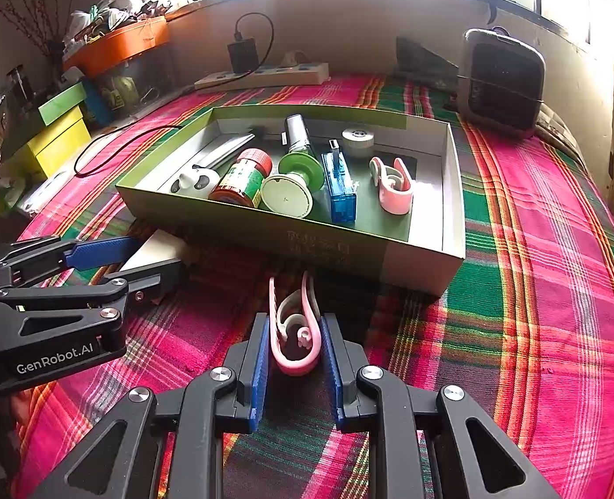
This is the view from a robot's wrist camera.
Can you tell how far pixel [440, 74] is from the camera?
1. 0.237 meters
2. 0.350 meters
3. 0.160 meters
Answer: 2. 0.350 meters
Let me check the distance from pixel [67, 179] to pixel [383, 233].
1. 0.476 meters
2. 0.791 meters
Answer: 1. 0.476 meters
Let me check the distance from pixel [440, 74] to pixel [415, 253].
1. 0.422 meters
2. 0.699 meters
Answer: 1. 0.422 meters
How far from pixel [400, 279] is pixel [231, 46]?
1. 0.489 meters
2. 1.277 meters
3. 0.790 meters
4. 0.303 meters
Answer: 1. 0.489 meters
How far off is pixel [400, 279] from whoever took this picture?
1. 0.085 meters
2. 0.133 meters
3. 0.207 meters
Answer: 2. 0.133 meters
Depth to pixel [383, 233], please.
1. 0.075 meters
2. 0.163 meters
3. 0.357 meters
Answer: 2. 0.163 meters
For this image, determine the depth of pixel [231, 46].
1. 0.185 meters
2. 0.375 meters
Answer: 2. 0.375 meters
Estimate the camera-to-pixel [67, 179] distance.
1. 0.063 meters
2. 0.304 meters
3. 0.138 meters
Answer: 2. 0.304 meters
